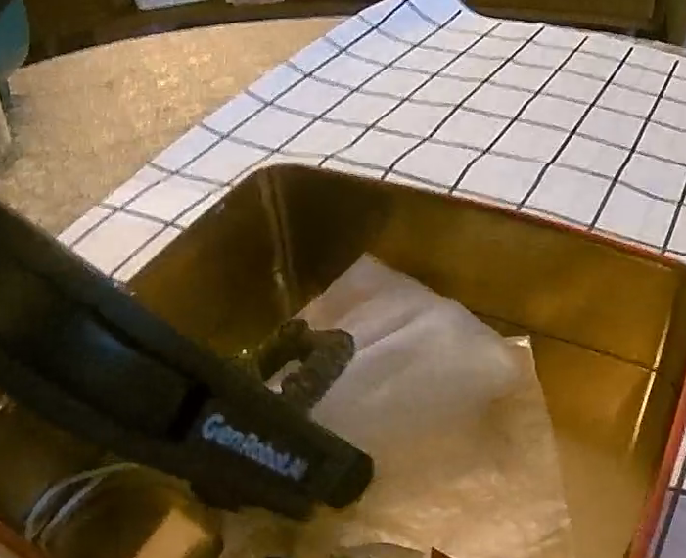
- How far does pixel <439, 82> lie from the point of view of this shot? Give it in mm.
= 477
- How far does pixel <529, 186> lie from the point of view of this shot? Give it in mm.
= 371
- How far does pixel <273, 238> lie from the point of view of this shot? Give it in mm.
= 304
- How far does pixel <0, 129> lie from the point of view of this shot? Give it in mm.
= 463
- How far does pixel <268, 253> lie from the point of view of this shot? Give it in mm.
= 304
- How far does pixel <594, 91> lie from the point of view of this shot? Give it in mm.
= 455
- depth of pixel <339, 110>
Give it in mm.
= 451
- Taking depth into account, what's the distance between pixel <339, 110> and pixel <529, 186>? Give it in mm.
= 141
